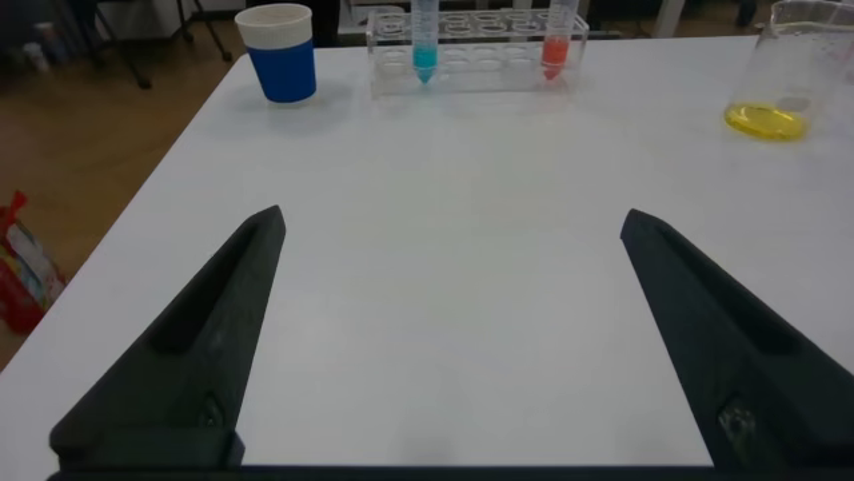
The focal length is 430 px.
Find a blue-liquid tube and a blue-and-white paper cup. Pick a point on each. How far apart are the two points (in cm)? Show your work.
Blue-liquid tube: at (422, 47), depth: about 46.9 cm
Blue-and-white paper cup: at (274, 26), depth: about 41.3 cm
Offset across the image: about 14.3 cm
Depth offset = 46.9 - 41.3 = 5.6 cm
Total distance = sqrt(offset across the image^2 + depth offset^2) = sqrt(14.3^2 + 5.6^2) = 15.4 cm
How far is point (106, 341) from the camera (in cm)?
26.6
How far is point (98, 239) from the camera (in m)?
1.410
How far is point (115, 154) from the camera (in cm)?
179.0
